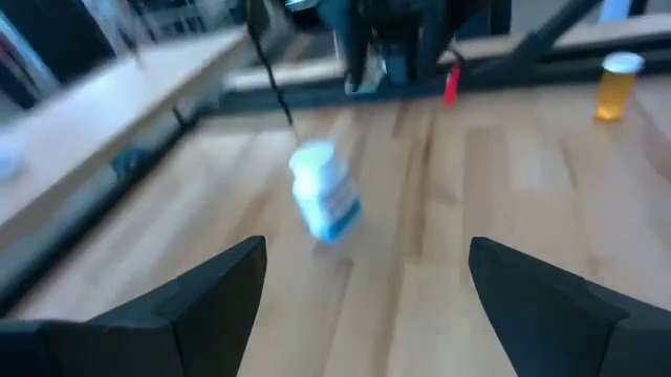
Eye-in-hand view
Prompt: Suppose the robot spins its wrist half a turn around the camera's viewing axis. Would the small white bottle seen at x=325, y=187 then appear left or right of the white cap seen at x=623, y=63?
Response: right

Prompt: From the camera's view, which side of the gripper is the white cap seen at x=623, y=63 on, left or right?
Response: right

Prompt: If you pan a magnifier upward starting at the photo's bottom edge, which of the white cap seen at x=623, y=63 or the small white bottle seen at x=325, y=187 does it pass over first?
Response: the small white bottle

